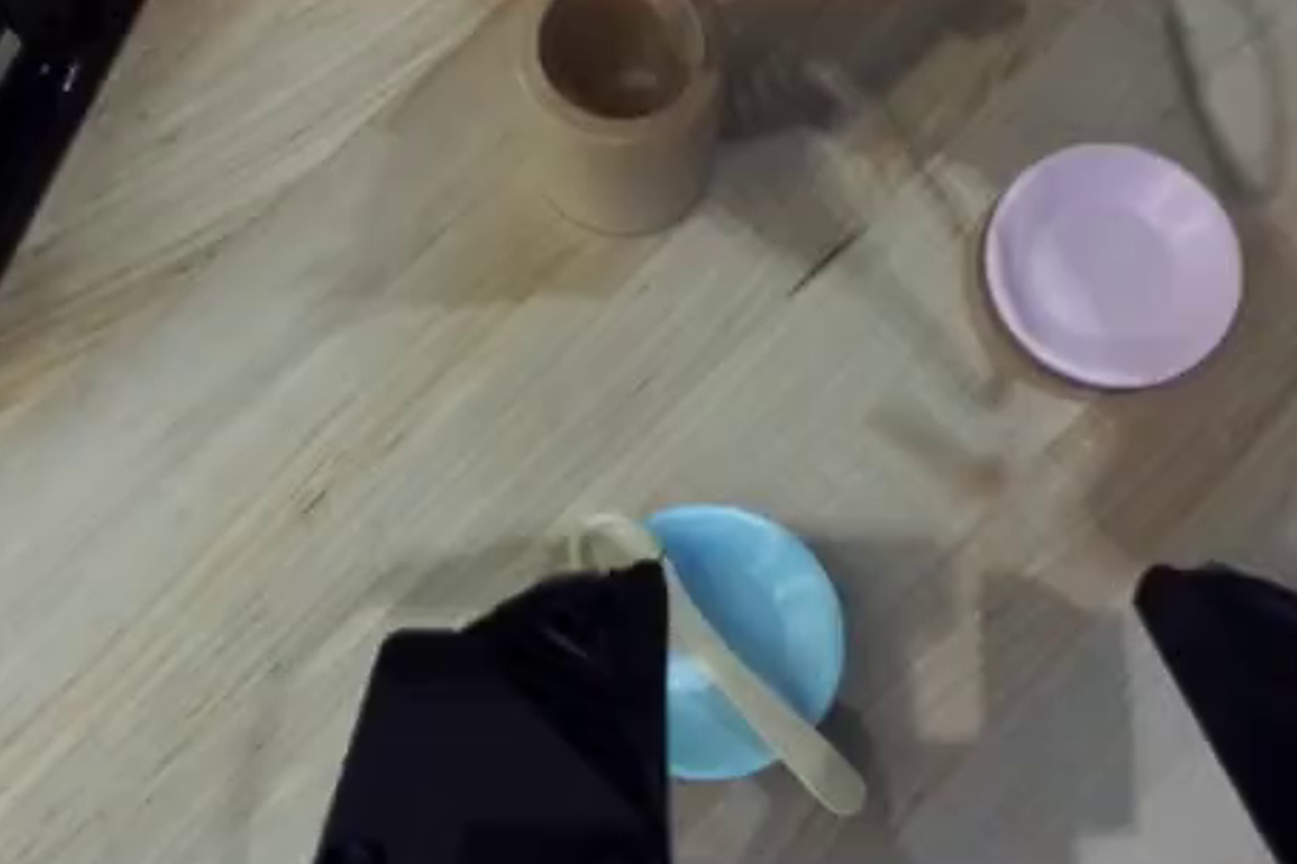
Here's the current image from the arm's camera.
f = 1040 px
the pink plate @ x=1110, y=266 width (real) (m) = 0.08
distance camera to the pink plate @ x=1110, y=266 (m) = 0.33
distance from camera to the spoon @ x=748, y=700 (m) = 0.29
